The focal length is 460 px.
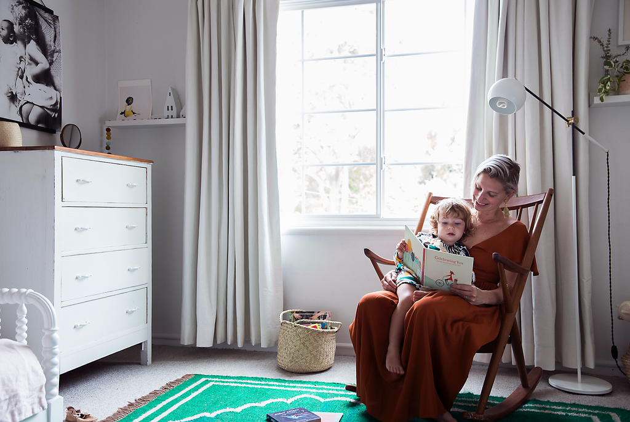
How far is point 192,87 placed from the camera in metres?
2.80

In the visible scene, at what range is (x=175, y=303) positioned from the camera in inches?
120

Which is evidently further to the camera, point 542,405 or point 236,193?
point 236,193

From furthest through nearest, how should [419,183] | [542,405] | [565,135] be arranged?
[419,183] > [565,135] > [542,405]

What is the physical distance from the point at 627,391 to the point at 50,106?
3.33m

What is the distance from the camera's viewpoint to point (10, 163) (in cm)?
205

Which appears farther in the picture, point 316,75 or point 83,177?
point 316,75

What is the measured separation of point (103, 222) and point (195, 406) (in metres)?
1.01

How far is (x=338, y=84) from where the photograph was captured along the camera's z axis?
290cm

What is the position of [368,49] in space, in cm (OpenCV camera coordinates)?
(33, -99, 285)

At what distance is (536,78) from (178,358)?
2.50m

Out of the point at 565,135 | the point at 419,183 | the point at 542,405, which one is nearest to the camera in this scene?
the point at 542,405

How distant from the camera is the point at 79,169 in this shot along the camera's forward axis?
214 centimetres

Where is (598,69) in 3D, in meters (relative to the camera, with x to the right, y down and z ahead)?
(1.47, -0.73, 2.39)

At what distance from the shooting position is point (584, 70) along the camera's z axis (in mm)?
2307

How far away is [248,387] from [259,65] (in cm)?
176

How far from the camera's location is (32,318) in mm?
2043

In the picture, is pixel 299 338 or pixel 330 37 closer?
pixel 299 338

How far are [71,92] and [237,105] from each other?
3.47 feet

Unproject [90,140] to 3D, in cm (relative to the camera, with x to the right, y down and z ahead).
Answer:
(-146, -46, 300)

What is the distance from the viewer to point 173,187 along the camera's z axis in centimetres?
305

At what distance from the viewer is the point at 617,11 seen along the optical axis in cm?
237

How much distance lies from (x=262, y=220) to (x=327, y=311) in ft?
2.20
